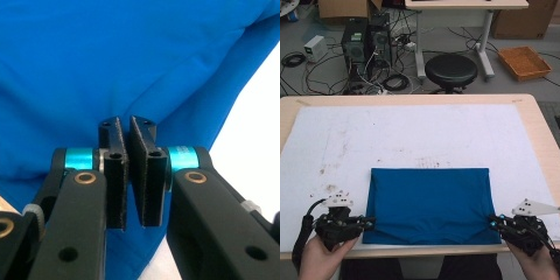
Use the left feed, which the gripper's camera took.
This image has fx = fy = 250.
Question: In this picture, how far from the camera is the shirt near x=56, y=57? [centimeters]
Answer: 16.7 cm

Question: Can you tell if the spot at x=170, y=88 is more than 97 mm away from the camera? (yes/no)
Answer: yes

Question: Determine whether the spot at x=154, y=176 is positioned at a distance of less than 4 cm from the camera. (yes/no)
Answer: no

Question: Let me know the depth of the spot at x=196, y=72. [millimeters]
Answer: 165 mm

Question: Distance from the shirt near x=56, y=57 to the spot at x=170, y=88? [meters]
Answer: 0.080 m

